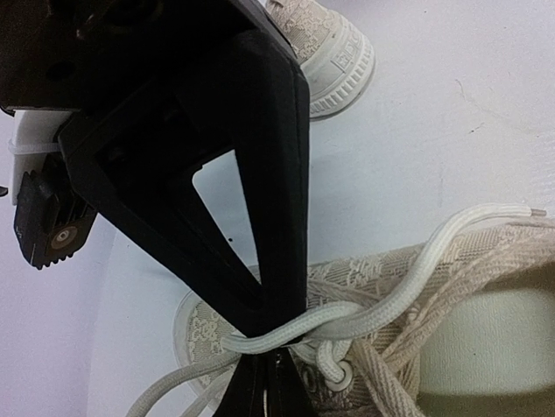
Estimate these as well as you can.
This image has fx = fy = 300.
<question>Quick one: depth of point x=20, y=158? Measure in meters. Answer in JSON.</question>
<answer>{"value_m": 0.081}</answer>
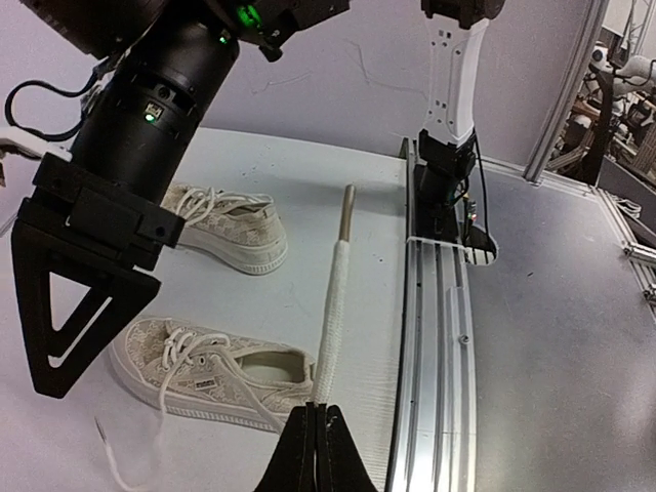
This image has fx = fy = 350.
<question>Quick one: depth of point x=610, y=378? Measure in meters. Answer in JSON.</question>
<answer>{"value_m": 0.350}</answer>
